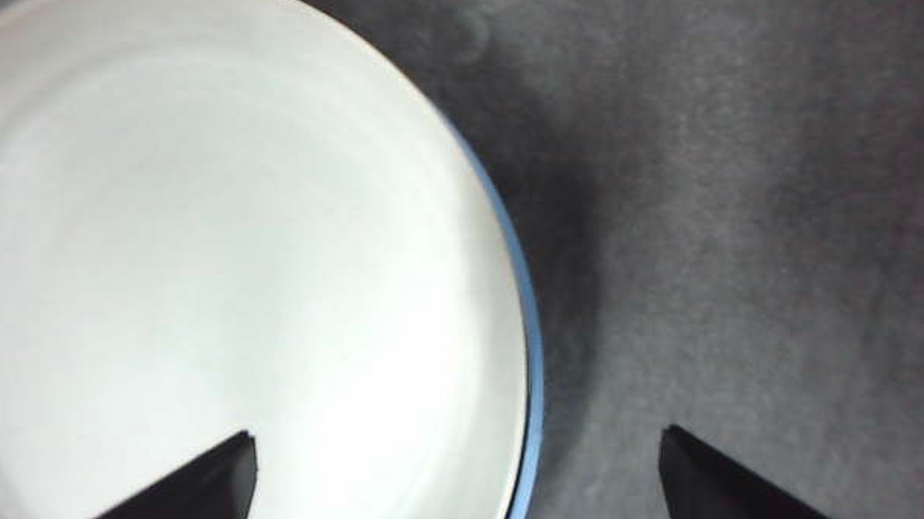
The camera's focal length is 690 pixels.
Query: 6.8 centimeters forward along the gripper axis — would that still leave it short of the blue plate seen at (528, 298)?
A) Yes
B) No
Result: B
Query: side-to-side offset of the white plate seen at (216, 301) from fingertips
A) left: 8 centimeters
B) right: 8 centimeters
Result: A
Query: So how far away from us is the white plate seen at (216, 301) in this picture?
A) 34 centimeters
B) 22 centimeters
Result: B
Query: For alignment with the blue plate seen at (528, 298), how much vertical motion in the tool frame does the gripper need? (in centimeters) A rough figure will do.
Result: Up: 1 centimeter.
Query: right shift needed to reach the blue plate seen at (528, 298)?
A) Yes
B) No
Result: A
